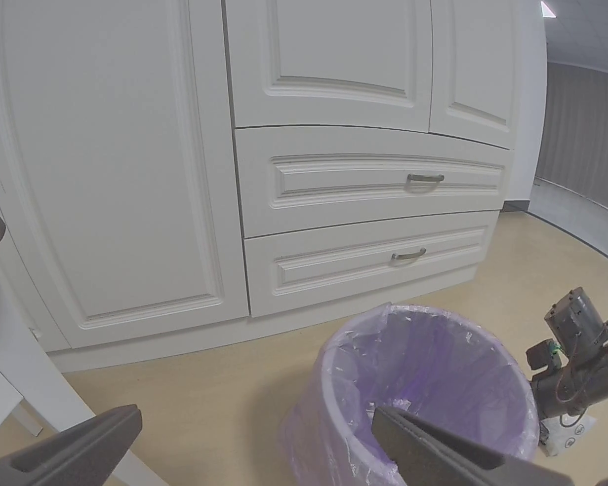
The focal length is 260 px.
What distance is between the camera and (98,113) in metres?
0.273

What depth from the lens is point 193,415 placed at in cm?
37.1

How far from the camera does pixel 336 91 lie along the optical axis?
408mm

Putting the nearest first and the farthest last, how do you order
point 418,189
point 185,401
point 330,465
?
point 330,465 < point 185,401 < point 418,189

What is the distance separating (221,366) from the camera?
48.4 cm

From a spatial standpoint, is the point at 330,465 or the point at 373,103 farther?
the point at 373,103

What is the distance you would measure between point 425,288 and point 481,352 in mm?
492

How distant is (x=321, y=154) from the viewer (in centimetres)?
44.1

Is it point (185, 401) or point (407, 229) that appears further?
point (407, 229)

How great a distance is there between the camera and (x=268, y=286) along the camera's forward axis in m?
0.506

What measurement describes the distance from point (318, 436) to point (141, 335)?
0.423 meters

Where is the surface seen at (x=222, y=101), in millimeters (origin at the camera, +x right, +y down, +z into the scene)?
(-110, -211, 345)

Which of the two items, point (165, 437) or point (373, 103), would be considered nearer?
point (165, 437)

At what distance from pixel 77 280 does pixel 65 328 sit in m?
0.128

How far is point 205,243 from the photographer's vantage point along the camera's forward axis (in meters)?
0.417

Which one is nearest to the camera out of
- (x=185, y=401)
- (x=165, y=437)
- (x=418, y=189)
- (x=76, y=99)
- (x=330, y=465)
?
(x=330, y=465)

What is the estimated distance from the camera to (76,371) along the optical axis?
39.8 cm

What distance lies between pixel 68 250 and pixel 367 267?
0.603 metres

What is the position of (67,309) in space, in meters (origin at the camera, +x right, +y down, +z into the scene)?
(-0.439, 0.110, 0.341)

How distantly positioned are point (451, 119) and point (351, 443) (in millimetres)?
630

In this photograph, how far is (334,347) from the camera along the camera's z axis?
0.255 meters

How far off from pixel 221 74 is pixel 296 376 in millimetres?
547

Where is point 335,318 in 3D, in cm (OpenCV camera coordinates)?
(8.2, 18.9, 63.8)
